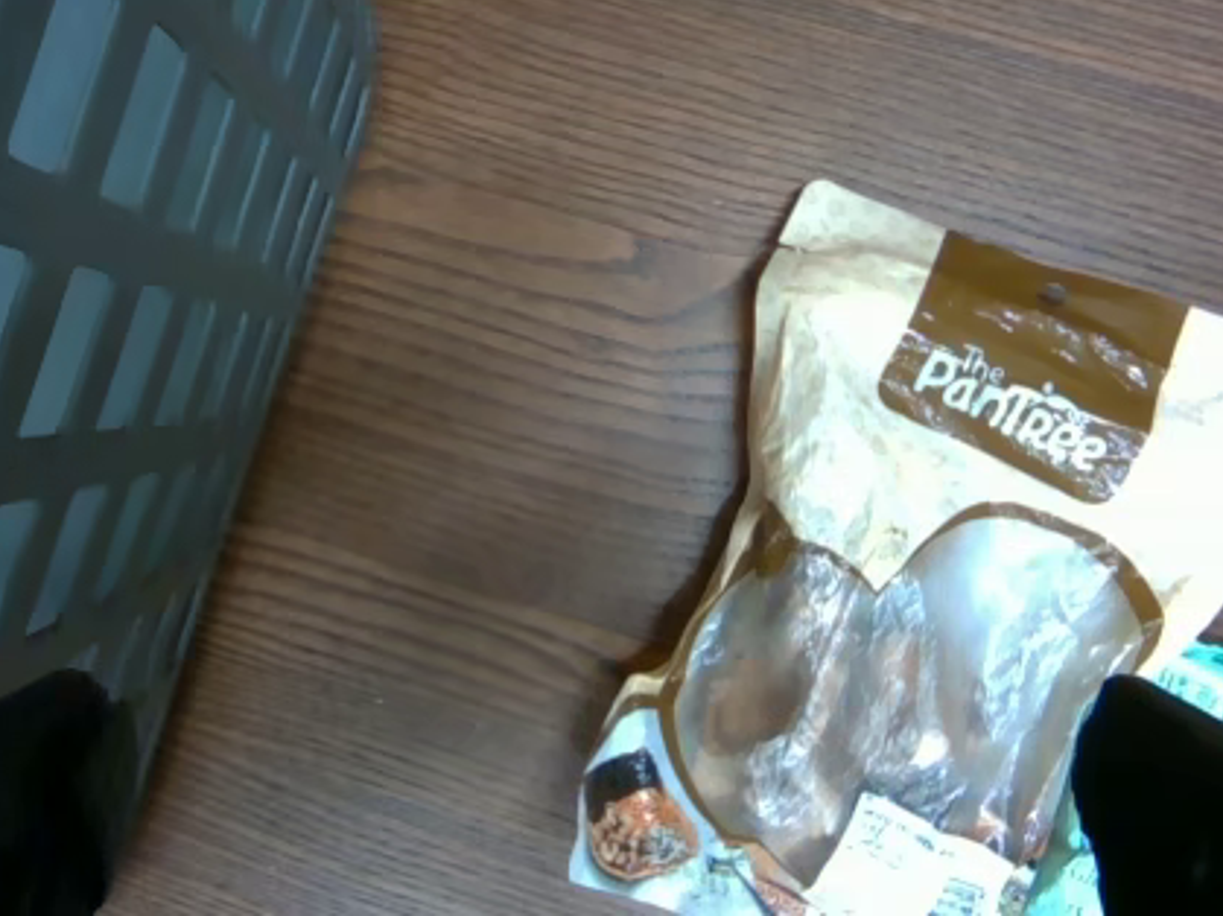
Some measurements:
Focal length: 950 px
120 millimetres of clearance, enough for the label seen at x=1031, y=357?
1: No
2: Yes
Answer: 2
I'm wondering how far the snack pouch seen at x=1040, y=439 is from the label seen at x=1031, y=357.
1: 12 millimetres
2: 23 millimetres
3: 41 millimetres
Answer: 2
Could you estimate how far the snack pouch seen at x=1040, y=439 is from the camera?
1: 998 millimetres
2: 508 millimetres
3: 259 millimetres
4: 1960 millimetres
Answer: 3
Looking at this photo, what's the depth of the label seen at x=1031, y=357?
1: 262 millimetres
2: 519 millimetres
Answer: 1
